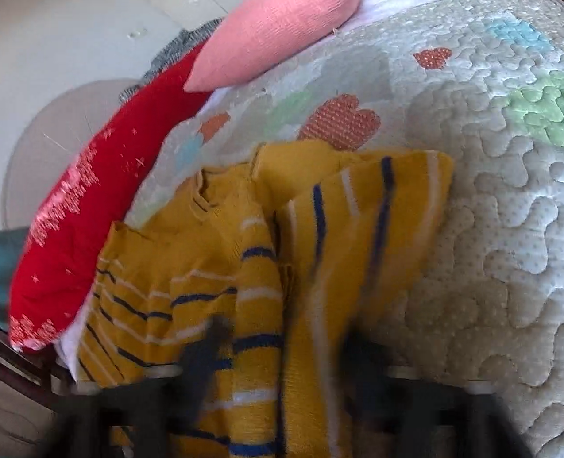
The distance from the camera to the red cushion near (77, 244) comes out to 53.2 cm.
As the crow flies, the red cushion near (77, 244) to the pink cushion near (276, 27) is 64.2 cm.
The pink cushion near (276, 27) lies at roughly 37.5 cm from the camera.
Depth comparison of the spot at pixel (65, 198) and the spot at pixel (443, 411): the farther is the spot at pixel (65, 198).
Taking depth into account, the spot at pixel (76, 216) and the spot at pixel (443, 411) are 71.8 cm apart.
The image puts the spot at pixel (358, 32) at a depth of 31.6 cm.
